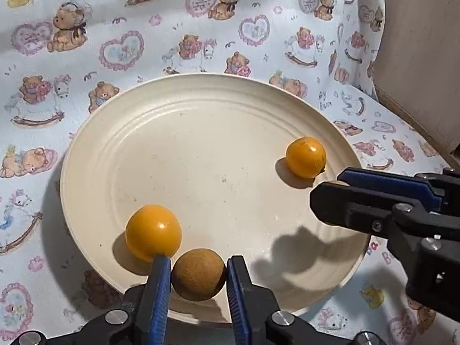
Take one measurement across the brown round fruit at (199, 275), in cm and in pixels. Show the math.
Real span ≈ 2.3 cm
Edge pixels: (199, 248), (199, 301)
Span in the image = 301 − 248 = 53 px
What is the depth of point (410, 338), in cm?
12.6
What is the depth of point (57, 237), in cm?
15.9
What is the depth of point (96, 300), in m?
0.138
